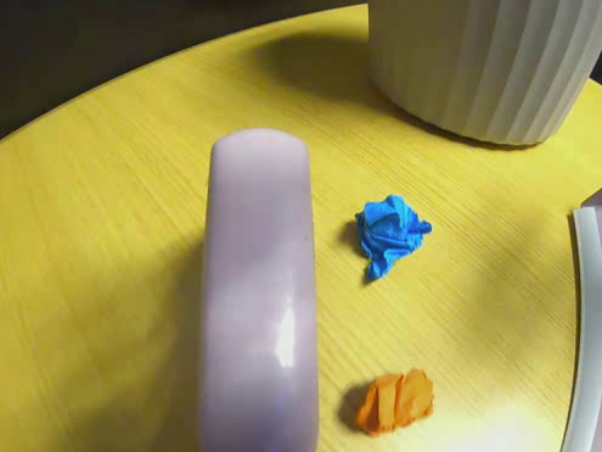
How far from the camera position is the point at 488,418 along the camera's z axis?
0.15 m

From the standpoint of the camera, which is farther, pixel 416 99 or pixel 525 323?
pixel 416 99

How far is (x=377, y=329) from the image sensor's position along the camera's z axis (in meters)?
0.19

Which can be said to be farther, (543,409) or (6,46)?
(6,46)

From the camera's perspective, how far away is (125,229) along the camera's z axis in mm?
227

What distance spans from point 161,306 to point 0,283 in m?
0.12

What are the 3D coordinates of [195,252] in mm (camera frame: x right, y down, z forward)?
(-60, 17, 215)

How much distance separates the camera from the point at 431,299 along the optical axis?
19.7cm

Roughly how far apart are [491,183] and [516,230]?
0.154 feet

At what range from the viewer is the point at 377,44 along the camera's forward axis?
0.28 m

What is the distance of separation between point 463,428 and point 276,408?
114 millimetres

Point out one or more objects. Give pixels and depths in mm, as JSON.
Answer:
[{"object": "crumpled blue paper scrap", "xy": [390, 233], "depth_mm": 196}, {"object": "round yellow wood-grain desktop", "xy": [22, 321], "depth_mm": 182}, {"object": "crumpled orange paper scrap", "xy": [395, 401], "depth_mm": 147}, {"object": "small lilac plastic broom", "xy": [259, 321], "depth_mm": 110}]

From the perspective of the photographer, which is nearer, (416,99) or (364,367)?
(364,367)

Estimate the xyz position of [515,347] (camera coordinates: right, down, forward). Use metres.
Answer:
(0.118, 0.068, 0.177)

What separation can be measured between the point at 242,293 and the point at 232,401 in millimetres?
37

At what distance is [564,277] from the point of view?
0.678ft

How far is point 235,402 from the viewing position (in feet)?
0.32

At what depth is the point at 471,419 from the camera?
0.15 m
